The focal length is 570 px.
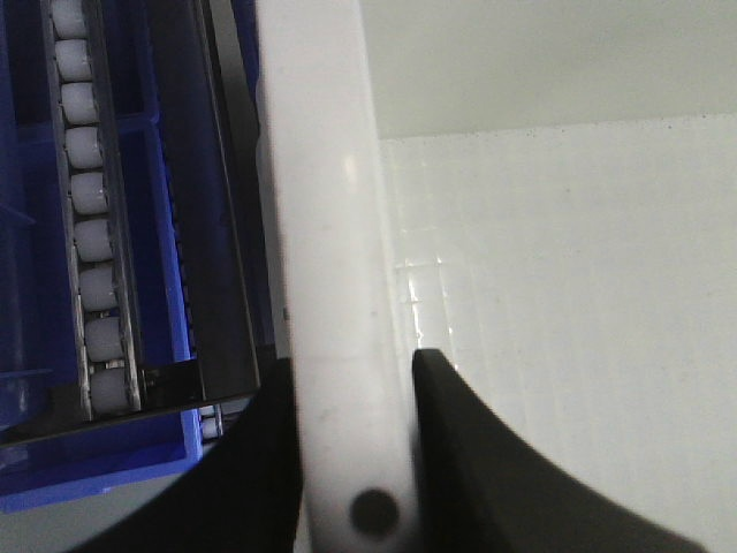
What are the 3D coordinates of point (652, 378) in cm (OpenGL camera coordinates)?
(16.1, -6.9, -31.1)

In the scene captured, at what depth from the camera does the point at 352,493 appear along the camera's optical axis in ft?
0.25

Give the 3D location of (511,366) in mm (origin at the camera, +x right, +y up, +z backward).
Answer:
(80, -59, -290)

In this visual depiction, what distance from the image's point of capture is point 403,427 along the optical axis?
8.2 cm

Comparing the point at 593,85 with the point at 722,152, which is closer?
the point at 593,85

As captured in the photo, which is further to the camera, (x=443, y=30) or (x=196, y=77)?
(x=196, y=77)

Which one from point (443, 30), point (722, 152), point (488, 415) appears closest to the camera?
point (488, 415)

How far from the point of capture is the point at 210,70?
1.379 feet

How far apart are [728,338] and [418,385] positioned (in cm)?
31.4

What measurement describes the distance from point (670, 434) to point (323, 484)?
12.01 inches

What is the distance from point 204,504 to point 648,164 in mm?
340

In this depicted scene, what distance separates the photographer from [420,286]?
0.33m

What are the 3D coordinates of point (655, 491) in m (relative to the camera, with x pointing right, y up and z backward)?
(0.155, -0.123, -0.295)

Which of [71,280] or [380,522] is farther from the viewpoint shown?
[71,280]

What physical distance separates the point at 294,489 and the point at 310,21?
0.254 ft

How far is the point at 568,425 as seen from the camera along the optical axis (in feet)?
0.96

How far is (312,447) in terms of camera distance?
0.08 metres

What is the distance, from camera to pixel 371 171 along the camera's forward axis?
0.288 feet

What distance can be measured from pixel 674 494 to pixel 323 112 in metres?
0.31

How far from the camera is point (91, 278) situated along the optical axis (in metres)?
0.38

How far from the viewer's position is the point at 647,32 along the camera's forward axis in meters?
0.25

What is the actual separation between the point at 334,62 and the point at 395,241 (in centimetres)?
25.3

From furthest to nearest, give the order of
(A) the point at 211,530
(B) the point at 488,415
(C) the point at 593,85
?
(C) the point at 593,85, (B) the point at 488,415, (A) the point at 211,530
